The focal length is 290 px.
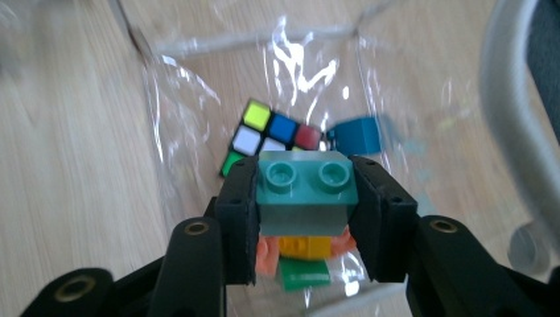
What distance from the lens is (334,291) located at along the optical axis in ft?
0.786

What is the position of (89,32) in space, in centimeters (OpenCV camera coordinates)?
(-15.4, -10.3, 23.2)

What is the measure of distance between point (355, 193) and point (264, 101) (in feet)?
0.577

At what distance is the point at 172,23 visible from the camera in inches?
9.69

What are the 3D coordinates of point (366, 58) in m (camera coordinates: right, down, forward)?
(0.085, -0.098, 0.277)

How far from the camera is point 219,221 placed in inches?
2.85

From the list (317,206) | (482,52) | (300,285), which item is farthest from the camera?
(482,52)

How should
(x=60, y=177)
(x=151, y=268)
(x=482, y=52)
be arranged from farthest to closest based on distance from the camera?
(x=482, y=52), (x=60, y=177), (x=151, y=268)

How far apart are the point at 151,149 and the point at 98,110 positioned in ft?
0.167

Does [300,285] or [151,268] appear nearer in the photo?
[151,268]

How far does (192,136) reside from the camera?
9.24 inches

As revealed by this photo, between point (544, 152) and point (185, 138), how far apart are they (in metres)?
0.368

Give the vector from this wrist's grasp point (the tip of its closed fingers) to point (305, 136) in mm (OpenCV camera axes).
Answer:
(9, -24, 81)

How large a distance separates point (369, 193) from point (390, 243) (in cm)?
1.5

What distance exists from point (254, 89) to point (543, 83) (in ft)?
1.120

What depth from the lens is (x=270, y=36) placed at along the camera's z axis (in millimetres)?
259

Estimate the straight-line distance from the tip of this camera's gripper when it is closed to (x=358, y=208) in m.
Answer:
0.029

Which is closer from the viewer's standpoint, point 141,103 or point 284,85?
point 141,103

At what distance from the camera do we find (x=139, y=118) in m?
0.229

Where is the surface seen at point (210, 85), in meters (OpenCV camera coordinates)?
(-0.058, -0.063, 0.244)

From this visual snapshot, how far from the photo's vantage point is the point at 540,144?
0.305m

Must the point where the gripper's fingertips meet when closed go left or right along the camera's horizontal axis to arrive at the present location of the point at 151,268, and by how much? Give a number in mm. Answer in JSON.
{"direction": "left", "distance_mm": 38}

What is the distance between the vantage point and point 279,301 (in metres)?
0.230

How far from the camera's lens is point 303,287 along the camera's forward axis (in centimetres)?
19.2

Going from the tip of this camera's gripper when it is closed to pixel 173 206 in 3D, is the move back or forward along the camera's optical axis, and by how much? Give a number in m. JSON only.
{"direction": "forward", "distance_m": 0.112}

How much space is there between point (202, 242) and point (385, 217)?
4.5 centimetres

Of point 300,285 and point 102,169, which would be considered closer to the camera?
point 300,285
